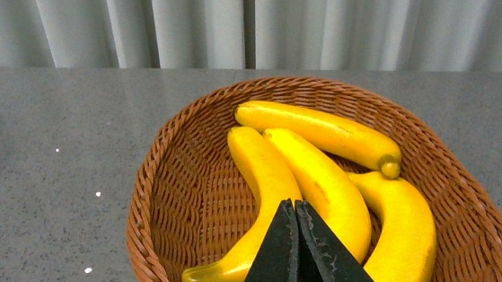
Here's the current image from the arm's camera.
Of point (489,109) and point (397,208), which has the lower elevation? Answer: point (489,109)
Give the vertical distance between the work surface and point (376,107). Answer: 6.4 cm
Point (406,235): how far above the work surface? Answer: 5.1 cm
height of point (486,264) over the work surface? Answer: 5.5 cm
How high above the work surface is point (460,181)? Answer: 6.6 cm
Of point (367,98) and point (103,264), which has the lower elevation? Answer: point (103,264)
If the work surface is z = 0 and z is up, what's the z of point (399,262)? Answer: 5.2 cm
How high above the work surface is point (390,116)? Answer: 6.2 cm
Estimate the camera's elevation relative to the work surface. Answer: 24.5 cm
